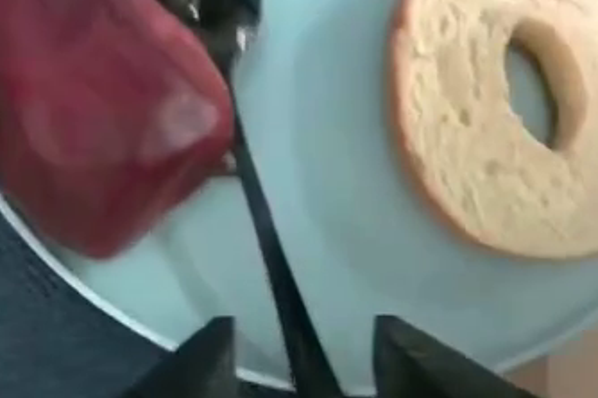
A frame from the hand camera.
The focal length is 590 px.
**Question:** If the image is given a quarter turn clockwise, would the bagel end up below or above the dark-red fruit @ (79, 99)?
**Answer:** Below

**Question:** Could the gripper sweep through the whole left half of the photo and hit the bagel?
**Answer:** No

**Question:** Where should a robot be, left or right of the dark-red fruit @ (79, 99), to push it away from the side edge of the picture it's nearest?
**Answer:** Left

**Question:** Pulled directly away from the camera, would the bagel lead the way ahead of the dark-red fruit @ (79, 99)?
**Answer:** Yes

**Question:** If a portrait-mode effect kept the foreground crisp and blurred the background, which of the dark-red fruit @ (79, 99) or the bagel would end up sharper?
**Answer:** The dark-red fruit

